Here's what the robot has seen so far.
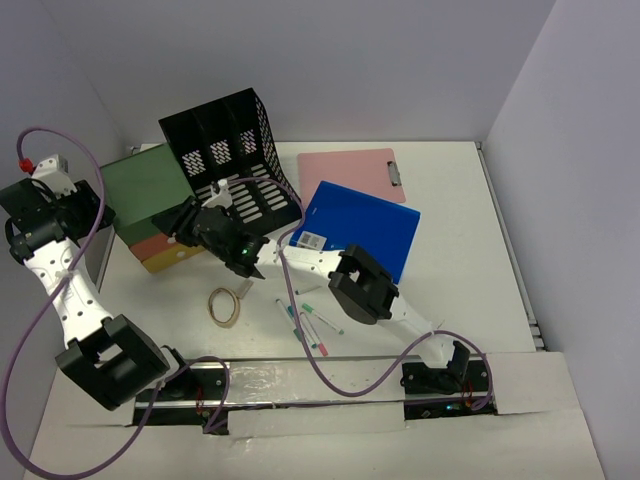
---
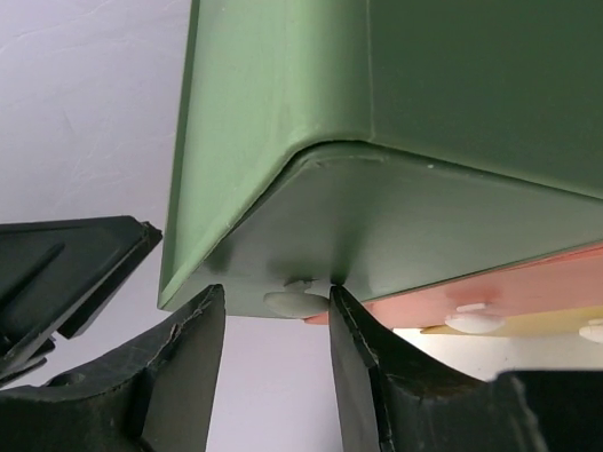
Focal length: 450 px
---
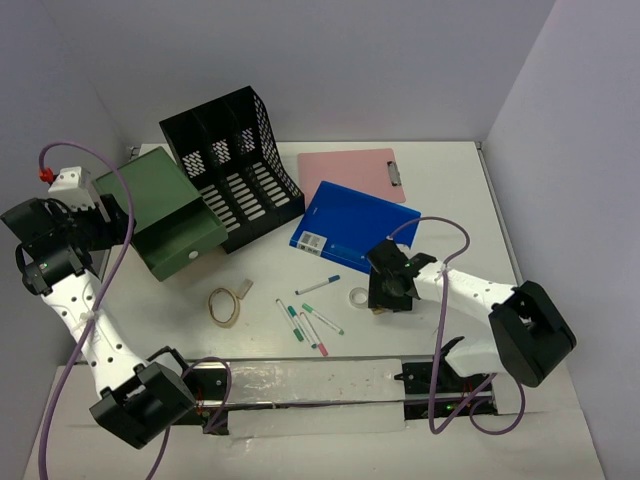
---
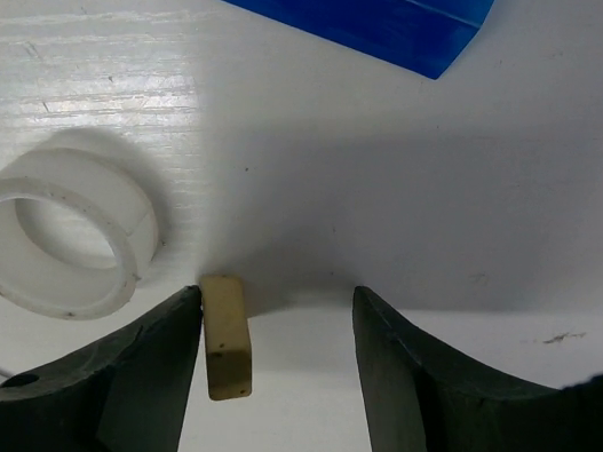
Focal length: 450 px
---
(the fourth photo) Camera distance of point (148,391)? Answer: Approximately 9.5 cm
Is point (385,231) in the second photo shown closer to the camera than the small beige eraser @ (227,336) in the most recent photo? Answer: Yes
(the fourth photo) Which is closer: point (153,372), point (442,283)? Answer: Point (153,372)
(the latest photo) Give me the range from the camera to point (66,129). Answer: Approximately 12.2 cm
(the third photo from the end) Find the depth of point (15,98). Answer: Approximately 32.2 cm
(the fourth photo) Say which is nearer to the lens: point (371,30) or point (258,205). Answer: Point (371,30)
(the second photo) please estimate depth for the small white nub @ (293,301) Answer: Approximately 15.4 cm
